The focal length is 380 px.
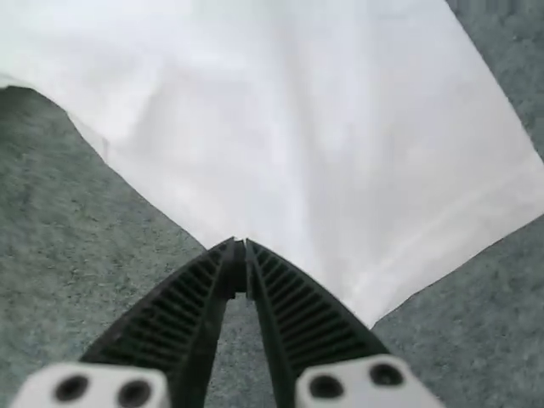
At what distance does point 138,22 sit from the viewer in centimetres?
14.8

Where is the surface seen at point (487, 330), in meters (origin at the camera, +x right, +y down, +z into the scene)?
(0.118, 0.071, 0.207)

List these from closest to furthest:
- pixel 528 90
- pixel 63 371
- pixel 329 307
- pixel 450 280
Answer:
pixel 63 371 → pixel 329 307 → pixel 528 90 → pixel 450 280

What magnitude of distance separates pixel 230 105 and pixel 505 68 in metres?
0.12

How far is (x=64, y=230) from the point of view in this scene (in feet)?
0.56

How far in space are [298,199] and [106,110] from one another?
8.9cm

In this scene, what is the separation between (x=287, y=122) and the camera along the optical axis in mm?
163

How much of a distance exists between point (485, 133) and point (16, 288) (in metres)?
0.23

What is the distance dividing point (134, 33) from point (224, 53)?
35mm

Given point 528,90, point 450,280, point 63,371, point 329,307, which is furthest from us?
point 450,280

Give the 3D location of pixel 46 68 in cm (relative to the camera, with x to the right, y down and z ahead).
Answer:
(-8.5, -5.0, 14.9)

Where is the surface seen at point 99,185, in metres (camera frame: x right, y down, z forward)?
(-0.072, -0.005, 0.166)

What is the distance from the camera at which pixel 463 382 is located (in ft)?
0.71

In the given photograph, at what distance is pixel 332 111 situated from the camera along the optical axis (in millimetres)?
164

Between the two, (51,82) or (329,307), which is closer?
(329,307)

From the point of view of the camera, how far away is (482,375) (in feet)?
0.71

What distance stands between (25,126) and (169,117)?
57 millimetres

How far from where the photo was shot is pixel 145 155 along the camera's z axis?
16.2cm

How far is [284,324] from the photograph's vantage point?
9.1cm

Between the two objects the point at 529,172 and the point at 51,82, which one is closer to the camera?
the point at 51,82

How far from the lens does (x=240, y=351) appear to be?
19.9 cm

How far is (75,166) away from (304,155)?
0.319 feet

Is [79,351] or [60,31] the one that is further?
[79,351]
